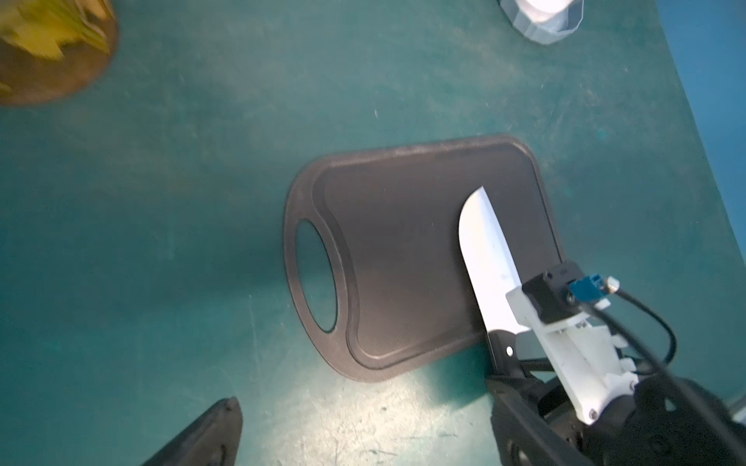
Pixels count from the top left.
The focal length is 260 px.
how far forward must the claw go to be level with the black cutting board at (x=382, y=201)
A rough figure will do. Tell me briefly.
Approximately 18 cm.
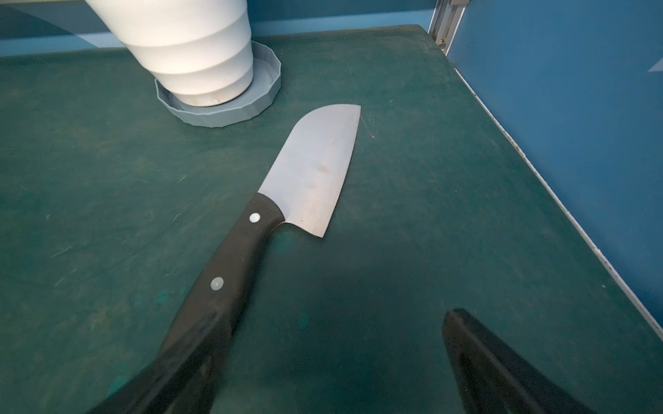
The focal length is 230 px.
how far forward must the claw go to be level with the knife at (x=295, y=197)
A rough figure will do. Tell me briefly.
Approximately 12 cm.
